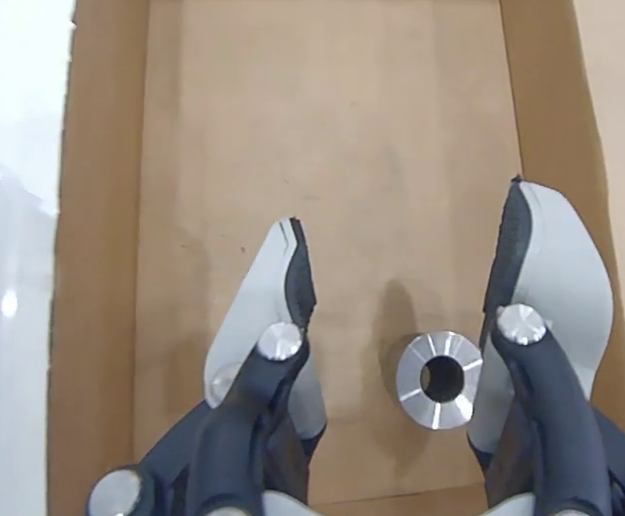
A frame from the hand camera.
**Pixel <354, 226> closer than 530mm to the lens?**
yes

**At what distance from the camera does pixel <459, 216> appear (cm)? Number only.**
24.3

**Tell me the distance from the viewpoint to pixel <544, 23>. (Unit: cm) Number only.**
21.2

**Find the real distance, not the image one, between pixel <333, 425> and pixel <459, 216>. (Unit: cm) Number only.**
12.2

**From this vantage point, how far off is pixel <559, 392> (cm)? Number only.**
7.2

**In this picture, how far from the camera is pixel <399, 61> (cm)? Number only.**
25.6

